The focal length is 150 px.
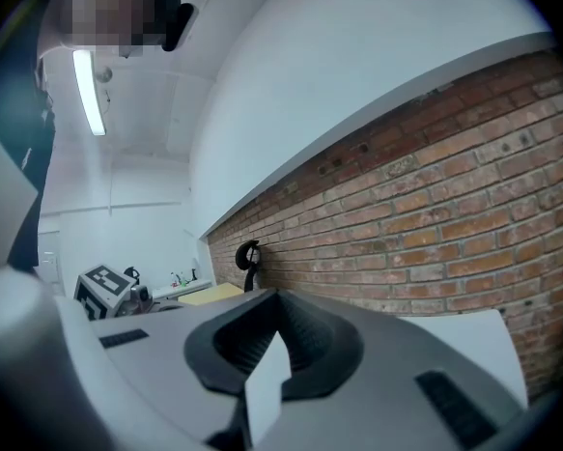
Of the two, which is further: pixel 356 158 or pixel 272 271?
pixel 272 271

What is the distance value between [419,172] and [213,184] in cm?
138.4

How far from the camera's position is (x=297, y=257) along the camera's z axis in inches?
29.01

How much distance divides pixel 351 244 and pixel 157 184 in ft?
9.138

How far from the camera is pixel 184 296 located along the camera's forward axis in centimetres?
120.7

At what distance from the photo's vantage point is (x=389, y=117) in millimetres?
340

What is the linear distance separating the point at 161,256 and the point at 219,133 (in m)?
1.845

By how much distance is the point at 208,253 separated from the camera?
7.017 ft

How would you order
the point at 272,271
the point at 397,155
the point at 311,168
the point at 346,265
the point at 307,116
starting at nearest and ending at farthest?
1. the point at 397,155
2. the point at 307,116
3. the point at 346,265
4. the point at 311,168
5. the point at 272,271

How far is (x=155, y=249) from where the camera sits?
5.657 feet

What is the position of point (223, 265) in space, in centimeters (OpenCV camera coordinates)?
(-69.8, 47.9, 167.7)

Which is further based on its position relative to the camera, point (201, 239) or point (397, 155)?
point (201, 239)

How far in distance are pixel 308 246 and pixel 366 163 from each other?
43.0cm

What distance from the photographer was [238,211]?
1204 mm

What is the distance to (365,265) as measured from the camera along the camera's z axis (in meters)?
0.481

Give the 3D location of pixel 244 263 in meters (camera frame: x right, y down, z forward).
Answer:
(-0.195, 0.200, 0.754)

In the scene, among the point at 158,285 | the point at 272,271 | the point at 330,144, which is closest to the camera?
the point at 330,144

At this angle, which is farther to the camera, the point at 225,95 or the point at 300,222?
the point at 225,95

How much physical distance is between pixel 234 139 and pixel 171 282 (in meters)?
2.056

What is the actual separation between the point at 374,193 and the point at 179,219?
2515 millimetres

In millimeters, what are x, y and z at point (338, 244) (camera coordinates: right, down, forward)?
(229, 79, 561)

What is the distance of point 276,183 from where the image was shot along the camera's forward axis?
79.5 cm

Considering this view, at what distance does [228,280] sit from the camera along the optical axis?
5.254ft
